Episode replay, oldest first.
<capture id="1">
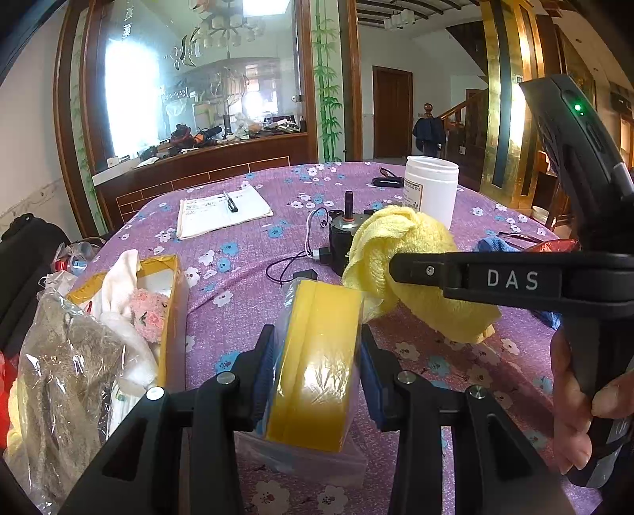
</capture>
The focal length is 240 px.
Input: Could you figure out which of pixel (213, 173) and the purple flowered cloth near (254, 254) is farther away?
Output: Pixel (213, 173)
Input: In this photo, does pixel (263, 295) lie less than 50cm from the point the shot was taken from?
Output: Yes
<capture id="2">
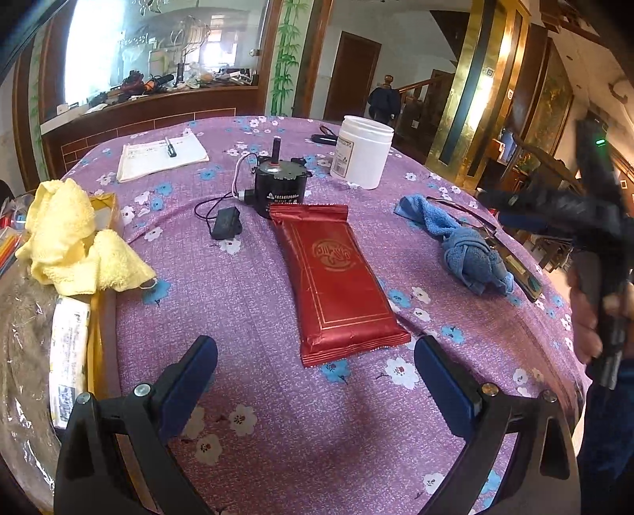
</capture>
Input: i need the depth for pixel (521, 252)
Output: 34.0cm
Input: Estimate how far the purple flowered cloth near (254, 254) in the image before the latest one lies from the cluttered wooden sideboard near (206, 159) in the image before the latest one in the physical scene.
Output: 96.5cm
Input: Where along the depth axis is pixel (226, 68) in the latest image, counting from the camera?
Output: 86.3cm
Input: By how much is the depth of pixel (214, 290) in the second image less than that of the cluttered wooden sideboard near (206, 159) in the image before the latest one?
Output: 80.6cm
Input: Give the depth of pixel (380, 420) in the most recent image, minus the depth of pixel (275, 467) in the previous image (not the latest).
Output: 2.7cm
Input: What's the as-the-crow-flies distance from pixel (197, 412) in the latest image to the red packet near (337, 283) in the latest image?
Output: 13.7cm
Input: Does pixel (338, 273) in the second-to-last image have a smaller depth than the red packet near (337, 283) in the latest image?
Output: No
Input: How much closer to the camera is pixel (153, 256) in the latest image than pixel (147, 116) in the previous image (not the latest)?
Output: 74.3cm
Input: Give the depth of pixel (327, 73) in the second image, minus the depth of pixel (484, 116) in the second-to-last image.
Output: 113.0cm
